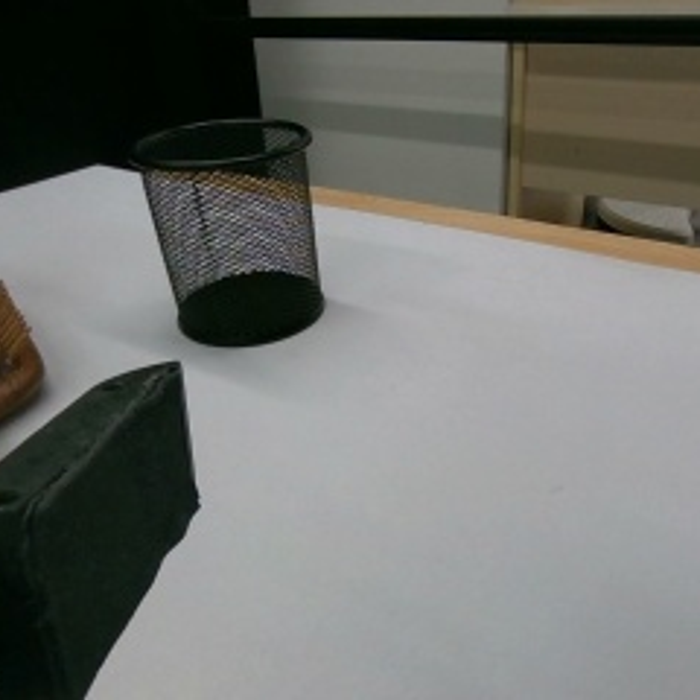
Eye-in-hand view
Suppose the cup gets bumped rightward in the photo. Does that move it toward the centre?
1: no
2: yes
2
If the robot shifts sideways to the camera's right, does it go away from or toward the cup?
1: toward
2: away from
2
